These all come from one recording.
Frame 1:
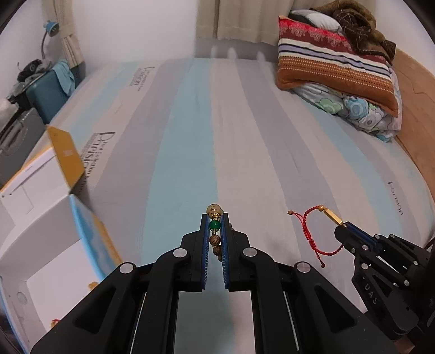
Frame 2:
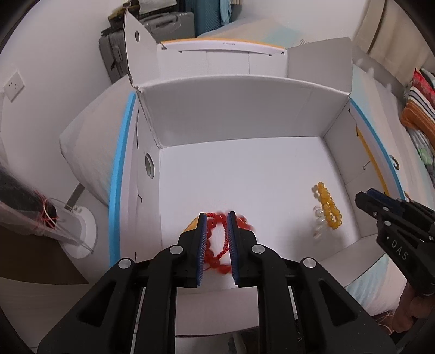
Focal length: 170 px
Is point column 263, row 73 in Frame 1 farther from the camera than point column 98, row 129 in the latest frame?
yes
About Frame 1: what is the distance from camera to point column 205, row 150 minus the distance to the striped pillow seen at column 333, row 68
approximately -8.1 cm
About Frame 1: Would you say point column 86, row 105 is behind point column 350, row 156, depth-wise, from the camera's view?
yes
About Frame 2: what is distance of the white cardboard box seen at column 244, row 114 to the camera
approximately 22.7 cm
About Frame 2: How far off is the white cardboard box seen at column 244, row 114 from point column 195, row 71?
approximately 21.9 cm
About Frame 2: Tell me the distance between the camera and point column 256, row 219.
approximately 21.9 cm
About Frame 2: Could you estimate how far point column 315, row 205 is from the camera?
approximately 22.9 cm
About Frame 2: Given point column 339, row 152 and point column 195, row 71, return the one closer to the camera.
point column 339, row 152
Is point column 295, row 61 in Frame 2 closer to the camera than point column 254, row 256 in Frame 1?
no
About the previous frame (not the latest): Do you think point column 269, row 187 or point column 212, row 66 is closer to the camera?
point column 269, row 187
